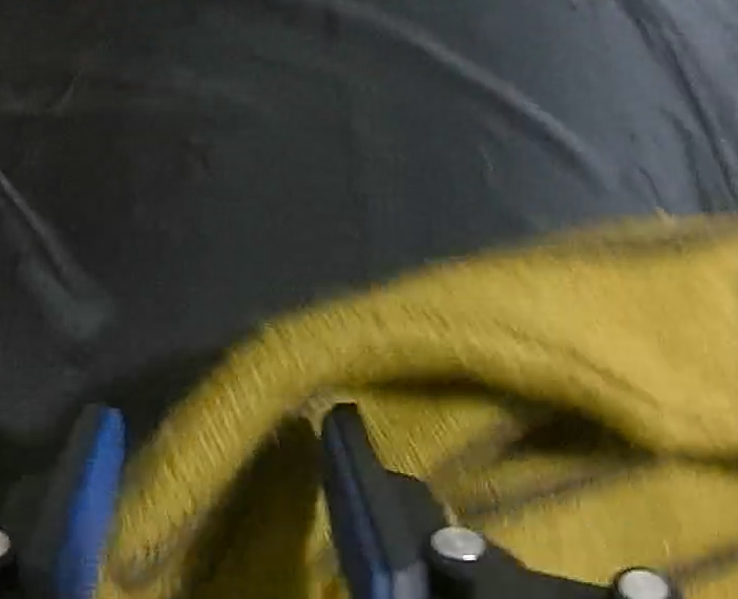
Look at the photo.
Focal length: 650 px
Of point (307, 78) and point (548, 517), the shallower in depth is point (548, 517).
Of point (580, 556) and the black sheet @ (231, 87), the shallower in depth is point (580, 556).
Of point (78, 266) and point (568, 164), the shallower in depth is point (78, 266).
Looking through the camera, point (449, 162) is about 22 centimetres away.
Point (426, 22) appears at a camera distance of 25 centimetres.
